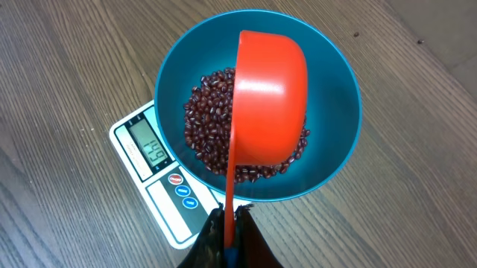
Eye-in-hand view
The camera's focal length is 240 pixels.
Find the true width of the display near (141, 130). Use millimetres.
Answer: Around 21 millimetres, I'd say.
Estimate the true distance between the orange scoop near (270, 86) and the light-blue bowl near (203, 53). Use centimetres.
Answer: roughly 15.2 centimetres
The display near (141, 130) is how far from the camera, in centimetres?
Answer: Roughly 26.5 centimetres from the viewpoint.
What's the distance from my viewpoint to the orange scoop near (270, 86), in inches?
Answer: Maybe 4.0 inches.
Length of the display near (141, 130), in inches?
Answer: Roughly 2.0 inches at its longest.
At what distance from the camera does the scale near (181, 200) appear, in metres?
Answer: Approximately 0.248 metres.
